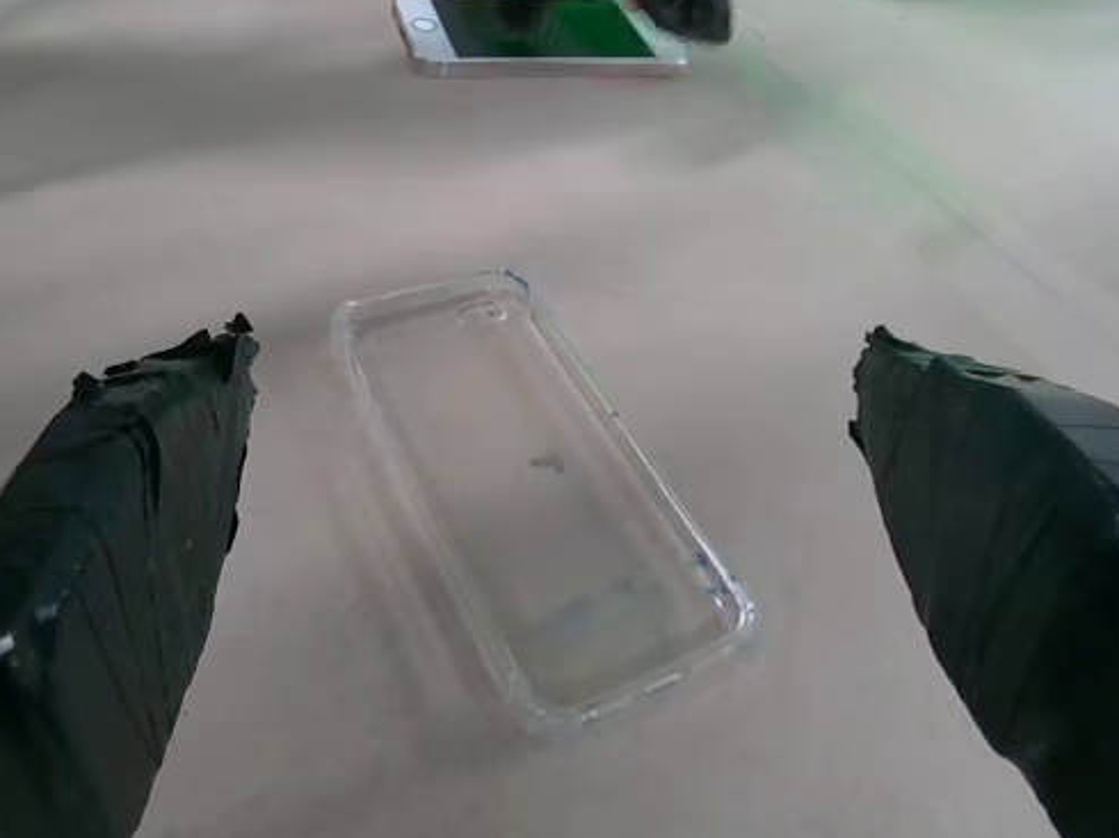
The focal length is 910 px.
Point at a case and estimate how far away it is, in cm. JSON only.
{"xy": [544, 496], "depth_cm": 21.6}
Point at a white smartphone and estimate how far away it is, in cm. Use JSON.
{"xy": [540, 28], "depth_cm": 36.2}
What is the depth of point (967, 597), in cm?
7.8
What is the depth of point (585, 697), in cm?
18.2
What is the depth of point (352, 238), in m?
0.265
